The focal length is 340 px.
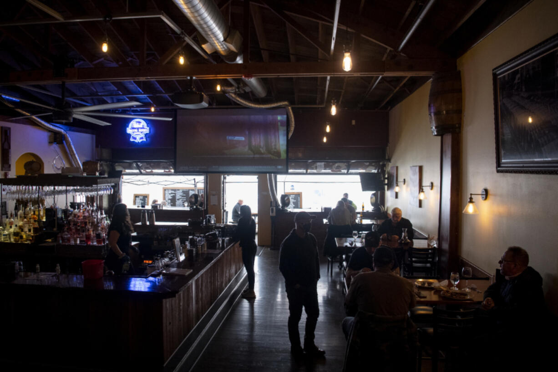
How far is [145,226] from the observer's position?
780 centimetres

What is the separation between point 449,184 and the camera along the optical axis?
209 inches

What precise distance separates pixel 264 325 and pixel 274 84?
252 inches

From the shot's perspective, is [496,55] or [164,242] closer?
[496,55]

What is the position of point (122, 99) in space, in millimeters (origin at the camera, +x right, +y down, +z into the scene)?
(-4793, -2658, 10500)

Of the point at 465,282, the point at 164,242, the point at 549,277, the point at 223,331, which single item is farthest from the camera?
the point at 164,242

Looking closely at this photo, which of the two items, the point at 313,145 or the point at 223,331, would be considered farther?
the point at 313,145

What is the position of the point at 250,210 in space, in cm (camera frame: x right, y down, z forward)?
(-51, 44, 616)

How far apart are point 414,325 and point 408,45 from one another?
4.27m

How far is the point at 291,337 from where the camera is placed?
4066 millimetres

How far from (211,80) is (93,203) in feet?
17.6

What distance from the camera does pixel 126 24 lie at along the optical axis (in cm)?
705

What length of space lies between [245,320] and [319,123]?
278 inches

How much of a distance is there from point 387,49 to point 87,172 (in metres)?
5.97

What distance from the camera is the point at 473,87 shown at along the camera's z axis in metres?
4.79

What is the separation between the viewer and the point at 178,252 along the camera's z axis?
461 cm

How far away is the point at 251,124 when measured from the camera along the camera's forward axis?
8578 mm

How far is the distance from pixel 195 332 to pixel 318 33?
5343mm

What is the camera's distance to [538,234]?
339 cm

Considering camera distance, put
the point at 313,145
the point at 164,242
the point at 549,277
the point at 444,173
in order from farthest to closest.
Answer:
1. the point at 313,145
2. the point at 164,242
3. the point at 444,173
4. the point at 549,277

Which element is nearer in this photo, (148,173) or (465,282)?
(465,282)

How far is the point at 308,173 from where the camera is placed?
1111 centimetres

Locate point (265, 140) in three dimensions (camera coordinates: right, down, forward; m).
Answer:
(-0.35, -1.12, 8.54)
